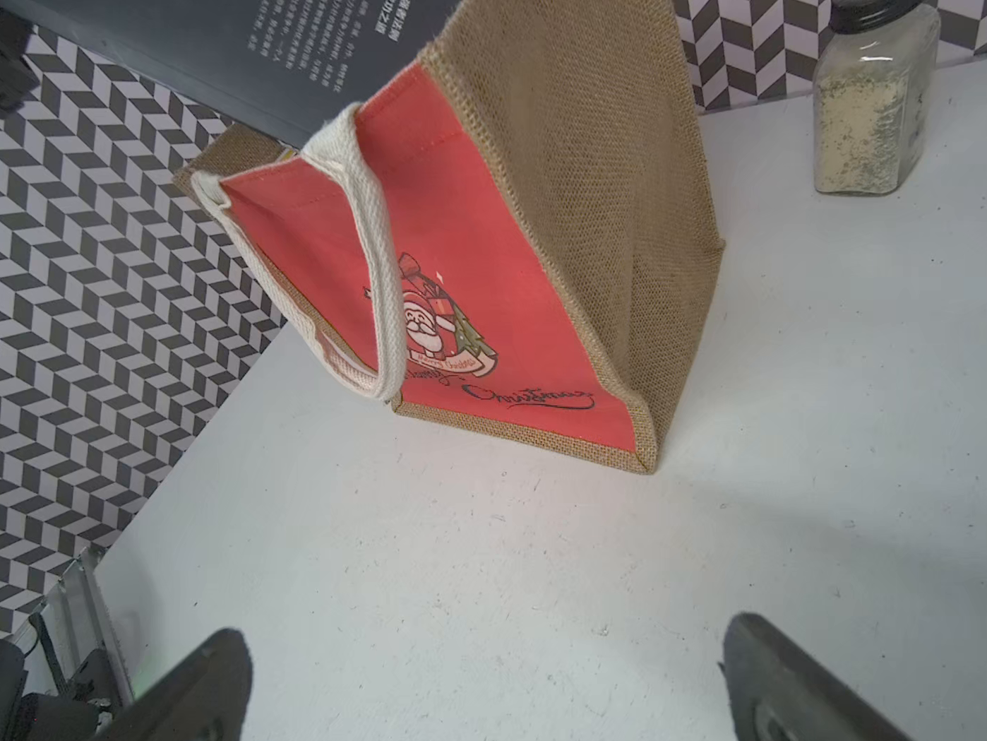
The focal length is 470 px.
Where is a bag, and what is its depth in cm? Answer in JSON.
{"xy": [480, 242], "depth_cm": 20.4}
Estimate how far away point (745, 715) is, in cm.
8.1
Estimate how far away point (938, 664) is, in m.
0.182
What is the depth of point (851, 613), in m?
0.203
